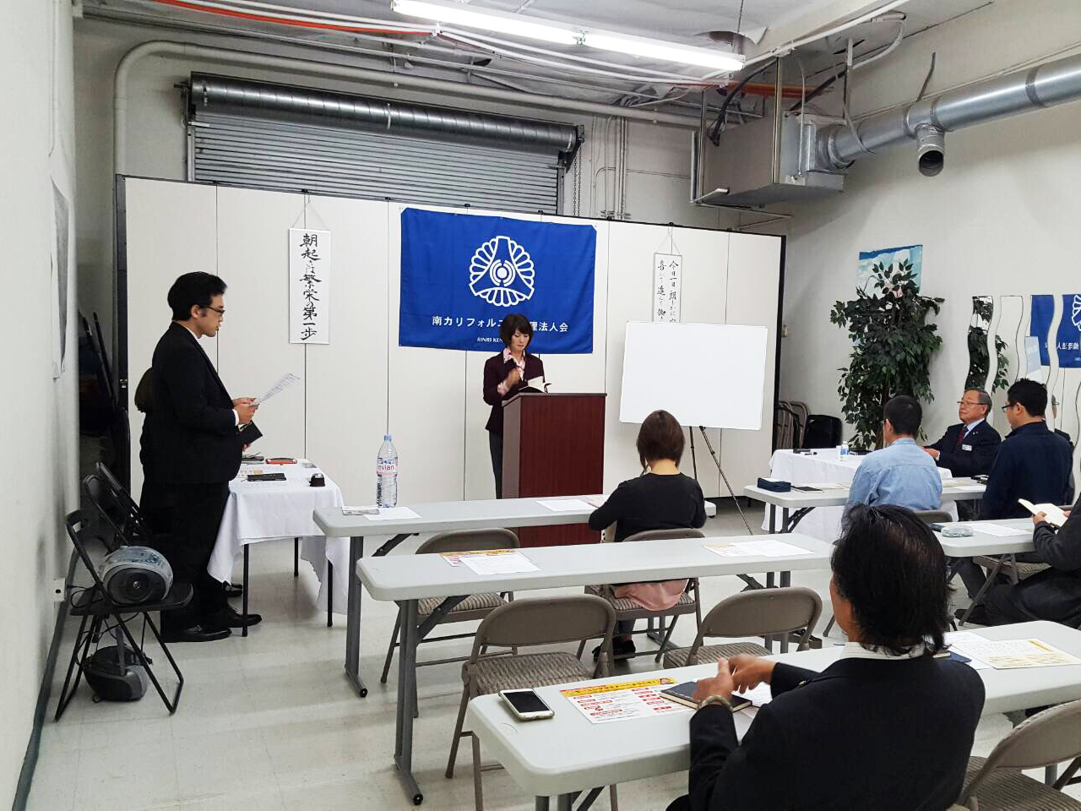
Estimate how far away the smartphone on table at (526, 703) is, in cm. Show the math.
Endpoints: (500, 692), (553, 714)
Physical size ≈ 11.9 cm
Apparent size = √((553 − 500)² + (714 − 692)²) = 57 px
Focal length ≈ 960 px
Distance = focal length × physical size / apparent size = 960 × 11.9 / 57 = 200.4 cm
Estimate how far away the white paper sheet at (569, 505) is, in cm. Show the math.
Endpoints: (536, 499), (595, 508)
Physical size ≈ 27.1 cm
Apparent size = √((595 − 536)² + (508 − 499)²) = 60 px
Distance = focal length × physical size / apparent size = 960 × 27.1 / 60 = 433.6 cm
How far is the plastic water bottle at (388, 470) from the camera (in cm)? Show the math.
Endpoints: (387, 433), (387, 507)
Physical size ≈ 34.1 cm
Apparent size = 507 − 433 = 74 px
Distance = focal length × physical size / apparent size = 960 × 34.1 / 74 = 442.4 cm
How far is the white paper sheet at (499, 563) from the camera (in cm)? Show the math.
Endpoints: (459, 558), (539, 568)
Physical size ≈ 26.8 cm
Apparent size = √((539 − 459)² + (568 − 558)²) = 81 px
Distance = focal length × physical size / apparent size = 960 × 26.8 / 81 = 317.6 cm
